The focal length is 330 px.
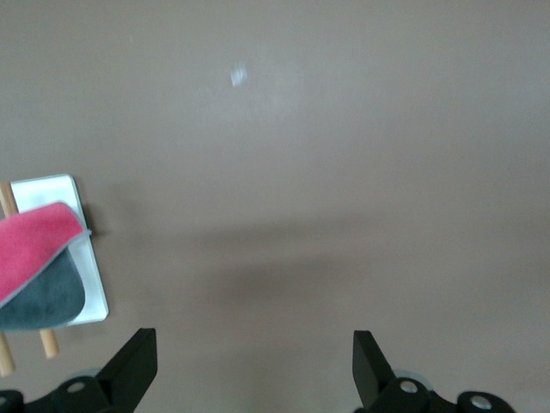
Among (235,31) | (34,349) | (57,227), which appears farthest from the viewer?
(34,349)

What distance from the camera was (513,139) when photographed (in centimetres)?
52.1

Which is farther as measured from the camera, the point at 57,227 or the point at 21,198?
the point at 21,198

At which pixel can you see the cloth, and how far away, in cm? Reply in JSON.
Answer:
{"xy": [34, 249], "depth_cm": 42.8}

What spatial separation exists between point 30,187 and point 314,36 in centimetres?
49.6

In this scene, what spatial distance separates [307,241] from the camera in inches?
21.51

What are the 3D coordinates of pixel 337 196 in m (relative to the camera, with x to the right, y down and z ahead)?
(0.095, -0.022, 0.533)

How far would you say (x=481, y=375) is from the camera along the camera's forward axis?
1.960 feet

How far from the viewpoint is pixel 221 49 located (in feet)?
1.608

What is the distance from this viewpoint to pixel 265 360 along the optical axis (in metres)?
0.585

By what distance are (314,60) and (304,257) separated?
307 mm

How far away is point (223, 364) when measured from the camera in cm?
58.5

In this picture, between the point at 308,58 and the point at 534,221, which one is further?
the point at 534,221

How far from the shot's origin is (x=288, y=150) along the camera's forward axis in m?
0.519

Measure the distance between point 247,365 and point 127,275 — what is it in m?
0.259

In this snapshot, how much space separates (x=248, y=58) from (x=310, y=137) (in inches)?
5.82

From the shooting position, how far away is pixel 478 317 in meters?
0.576

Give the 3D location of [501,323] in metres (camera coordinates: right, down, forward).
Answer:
(0.393, 0.198, 0.579)
